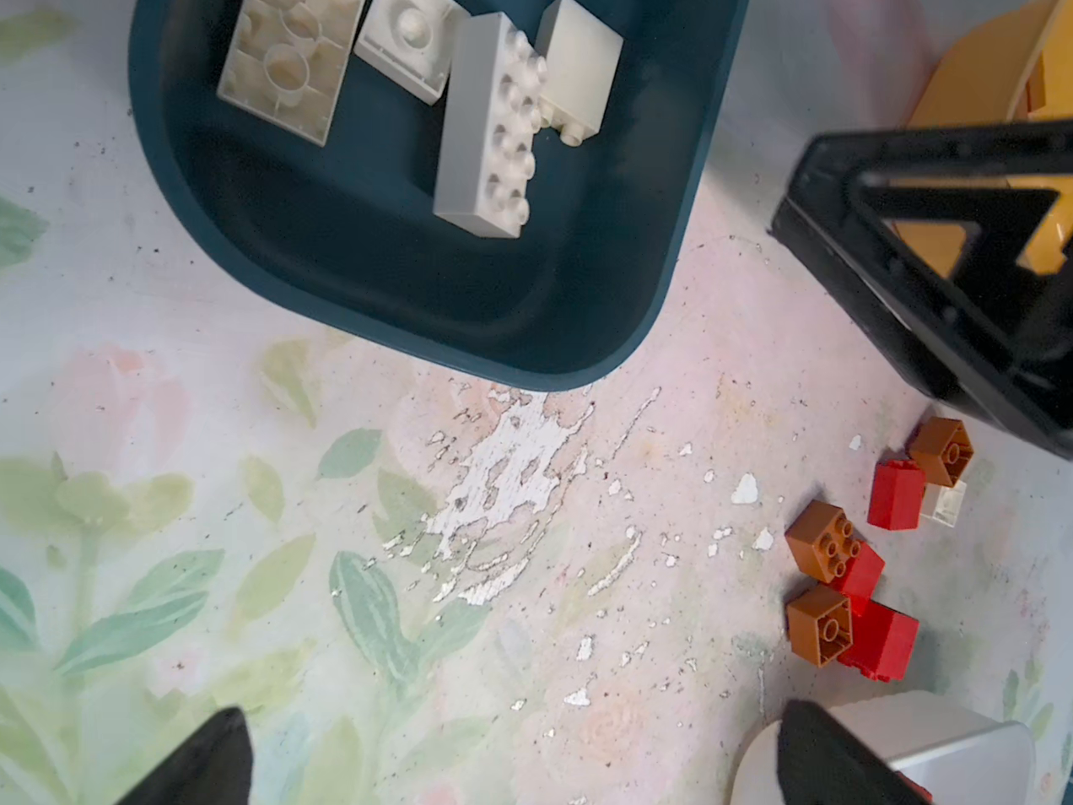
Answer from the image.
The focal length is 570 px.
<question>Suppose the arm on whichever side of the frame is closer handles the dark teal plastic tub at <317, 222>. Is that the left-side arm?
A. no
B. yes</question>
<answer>B. yes</answer>
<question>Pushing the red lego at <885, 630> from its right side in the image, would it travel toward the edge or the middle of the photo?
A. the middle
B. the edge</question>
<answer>A. the middle</answer>
